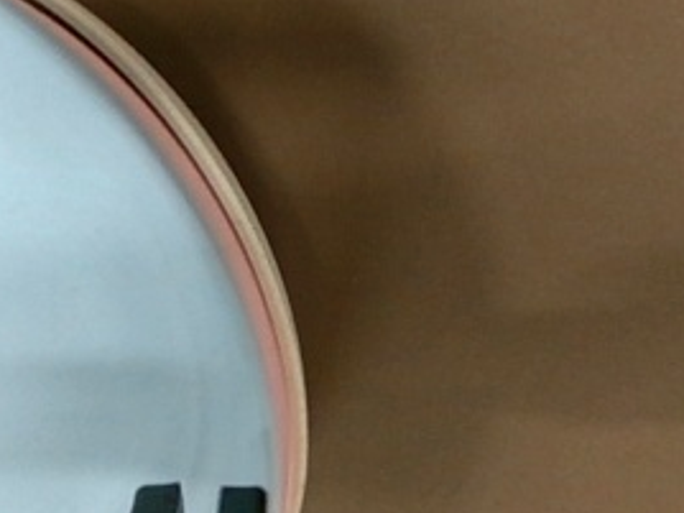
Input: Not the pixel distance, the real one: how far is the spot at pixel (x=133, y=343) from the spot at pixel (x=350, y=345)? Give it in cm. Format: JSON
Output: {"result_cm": 4.5}
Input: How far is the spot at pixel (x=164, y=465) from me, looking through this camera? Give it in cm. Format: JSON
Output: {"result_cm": 20.2}
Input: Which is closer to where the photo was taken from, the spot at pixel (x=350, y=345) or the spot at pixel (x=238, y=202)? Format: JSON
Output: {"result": "spot at pixel (x=238, y=202)"}
